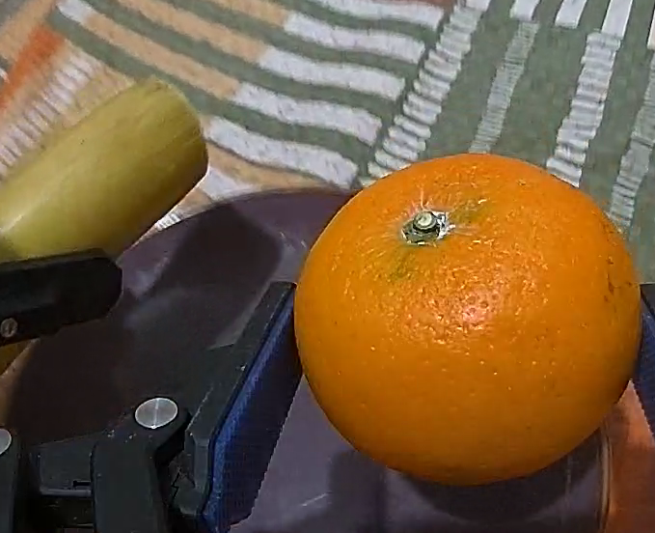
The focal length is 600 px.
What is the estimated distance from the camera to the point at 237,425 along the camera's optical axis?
0.086 meters

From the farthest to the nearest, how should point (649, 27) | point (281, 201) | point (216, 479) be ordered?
point (649, 27) > point (281, 201) > point (216, 479)

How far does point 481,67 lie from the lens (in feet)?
0.850

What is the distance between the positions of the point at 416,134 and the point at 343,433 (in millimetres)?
174

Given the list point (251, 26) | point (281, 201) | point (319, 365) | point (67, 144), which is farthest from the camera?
point (251, 26)

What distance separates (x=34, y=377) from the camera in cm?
19.8

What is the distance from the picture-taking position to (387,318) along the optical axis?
94mm

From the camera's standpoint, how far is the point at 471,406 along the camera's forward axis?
0.089m

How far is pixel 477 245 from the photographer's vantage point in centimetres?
9.3

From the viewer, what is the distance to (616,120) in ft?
0.747

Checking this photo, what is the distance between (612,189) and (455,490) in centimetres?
13.8

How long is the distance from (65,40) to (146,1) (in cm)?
5.0

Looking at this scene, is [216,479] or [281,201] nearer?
[216,479]

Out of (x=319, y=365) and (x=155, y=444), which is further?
(x=319, y=365)

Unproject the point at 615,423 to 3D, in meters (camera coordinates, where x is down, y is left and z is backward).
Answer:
(0.052, -0.085, -0.166)

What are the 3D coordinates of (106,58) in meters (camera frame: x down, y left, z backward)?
(-0.098, 0.117, -0.278)

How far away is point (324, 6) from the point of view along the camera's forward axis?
0.289 m

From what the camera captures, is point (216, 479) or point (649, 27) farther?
point (649, 27)

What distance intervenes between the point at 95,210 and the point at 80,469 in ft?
0.265

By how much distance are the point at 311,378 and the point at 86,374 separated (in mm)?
126

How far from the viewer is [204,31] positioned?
11.25 inches

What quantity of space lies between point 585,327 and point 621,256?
1.7cm

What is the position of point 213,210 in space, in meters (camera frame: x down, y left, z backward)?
(-0.020, 0.044, -0.227)
